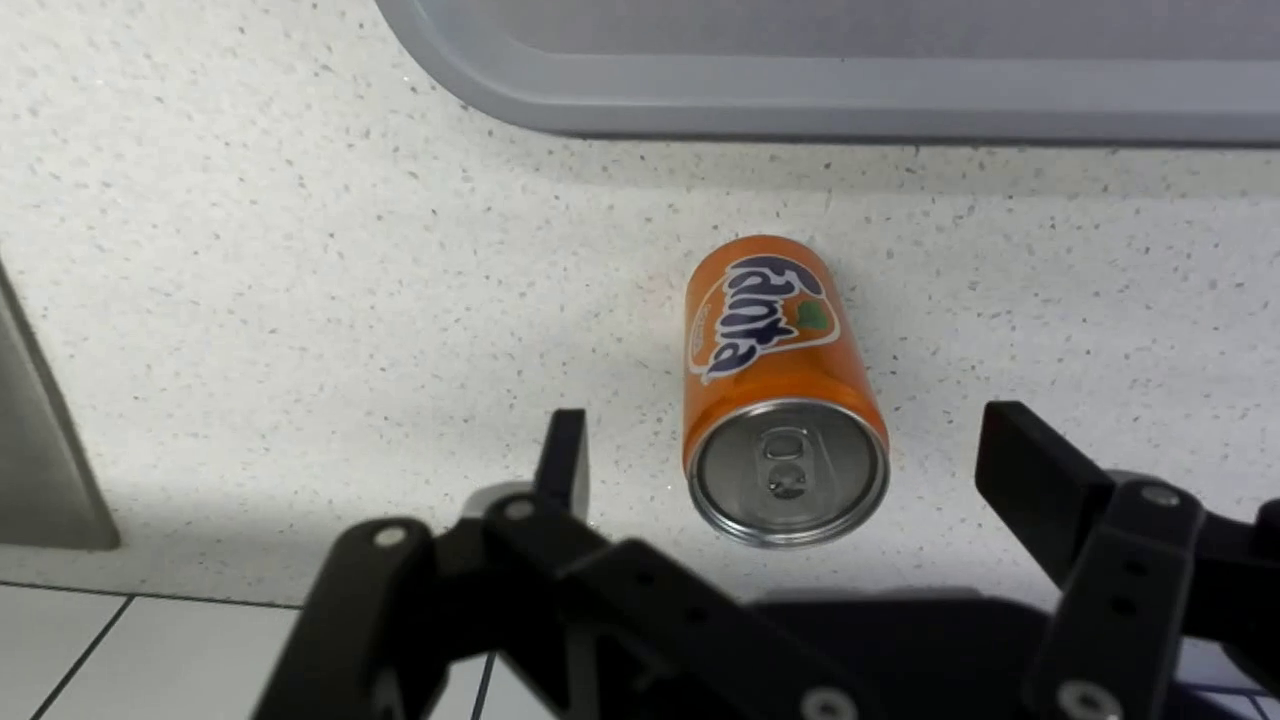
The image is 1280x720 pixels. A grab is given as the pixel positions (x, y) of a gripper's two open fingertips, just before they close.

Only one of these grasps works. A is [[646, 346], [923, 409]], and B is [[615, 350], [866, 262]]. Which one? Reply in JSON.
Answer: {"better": "A", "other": "slips"}

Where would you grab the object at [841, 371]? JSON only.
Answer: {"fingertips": [[652, 426], [911, 390]]}

